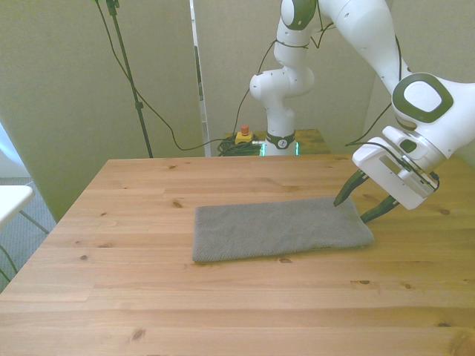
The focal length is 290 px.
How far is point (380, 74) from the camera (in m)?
0.725
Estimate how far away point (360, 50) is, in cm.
70.0
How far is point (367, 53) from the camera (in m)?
0.698
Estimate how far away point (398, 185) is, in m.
0.625
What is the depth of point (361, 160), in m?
0.595
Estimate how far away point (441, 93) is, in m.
0.548
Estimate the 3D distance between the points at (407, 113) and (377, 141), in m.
0.083
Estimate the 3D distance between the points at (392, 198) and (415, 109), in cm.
19.7
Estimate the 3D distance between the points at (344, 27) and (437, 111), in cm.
28.5
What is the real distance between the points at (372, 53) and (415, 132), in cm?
23.3
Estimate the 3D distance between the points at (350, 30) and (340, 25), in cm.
3.6
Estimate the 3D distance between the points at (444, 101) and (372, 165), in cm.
16.8
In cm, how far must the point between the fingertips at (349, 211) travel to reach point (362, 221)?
4.1
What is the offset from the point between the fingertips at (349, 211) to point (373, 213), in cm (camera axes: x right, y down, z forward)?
5.3, 0.4, -0.9
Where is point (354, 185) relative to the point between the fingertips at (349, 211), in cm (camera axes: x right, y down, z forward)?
-0.7, -6.2, -4.6
